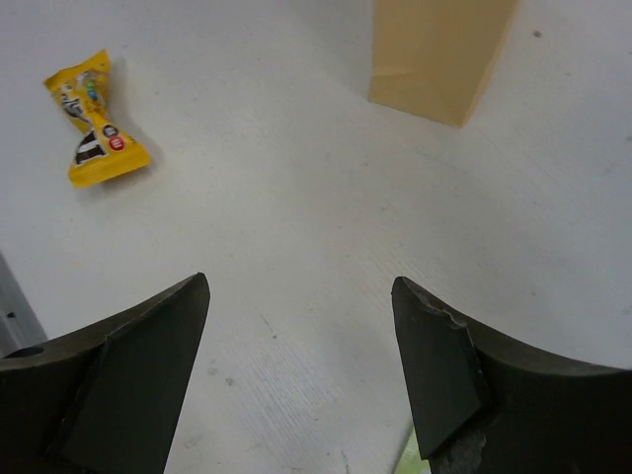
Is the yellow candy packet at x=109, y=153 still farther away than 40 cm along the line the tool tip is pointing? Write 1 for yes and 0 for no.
0

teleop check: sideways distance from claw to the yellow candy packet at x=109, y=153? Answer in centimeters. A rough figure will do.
Left by 16 cm

